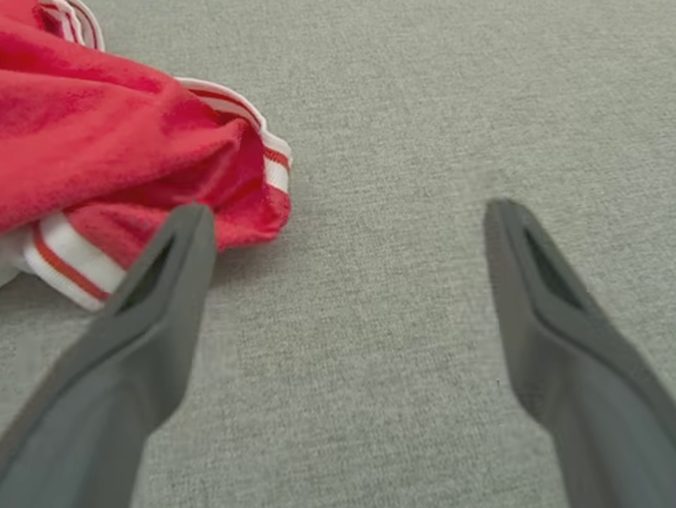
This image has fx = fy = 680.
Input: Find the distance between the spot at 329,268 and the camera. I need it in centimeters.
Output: 23 cm.
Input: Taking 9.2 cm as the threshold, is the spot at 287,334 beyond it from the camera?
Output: Yes.
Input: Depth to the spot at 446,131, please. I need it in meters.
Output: 0.28 m.
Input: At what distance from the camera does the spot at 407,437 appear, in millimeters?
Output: 195 mm.
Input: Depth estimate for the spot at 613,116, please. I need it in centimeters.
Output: 29 cm.
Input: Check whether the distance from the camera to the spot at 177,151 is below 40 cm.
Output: Yes.
